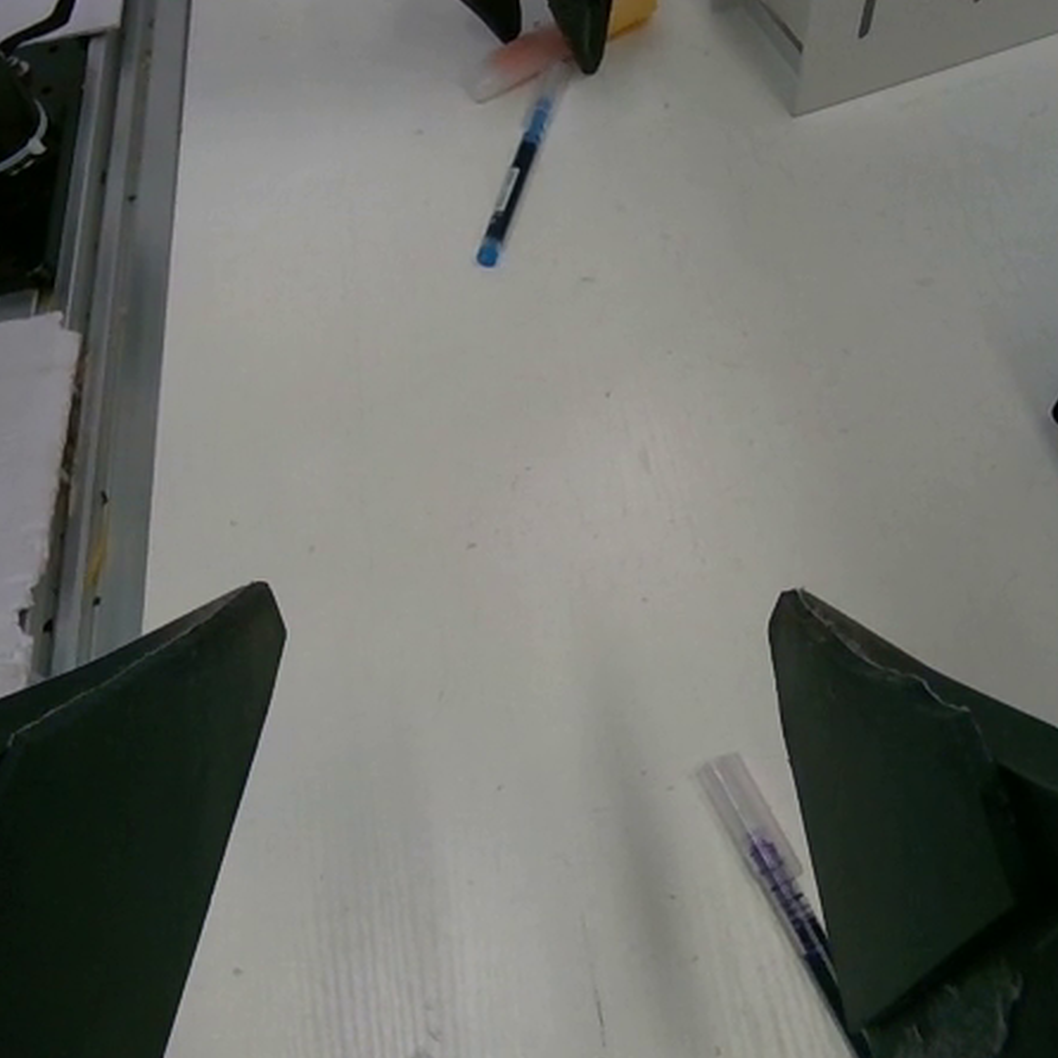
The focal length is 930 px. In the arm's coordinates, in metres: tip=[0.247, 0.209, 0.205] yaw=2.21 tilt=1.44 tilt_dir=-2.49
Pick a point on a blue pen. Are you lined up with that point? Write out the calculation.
Blue pen: pixel (492, 247)
Going straight down, the gripper lands at: (579, 852)
Offset right in the picture ≈ -0.041 m
Offset up in the picture ≈ 0.276 m
Picture right, in the arm's axes = (cos(yaw), sin(yaw)) = (cos(2.21), sin(2.21)) = (-0.597, 0.803)
Picture up, in the arm's axes = (-sin(yaw), cos(yaw)) = (-0.803, -0.597)
Move = offset right × picture right + offset up × picture up = -0.041 × (-0.597, 0.803) + 0.276 × (-0.803, -0.597) = (-0.197, -0.198) m
Target = tip + move = (0.247, 0.209) + (-0.197, -0.198) = (0.050, 0.011) m
Length of the move = √((-0.197)² + (-0.198)²) = 0.279 m
Lined up (within 0.02 m)? 0.279 ≥ 0.02, so no
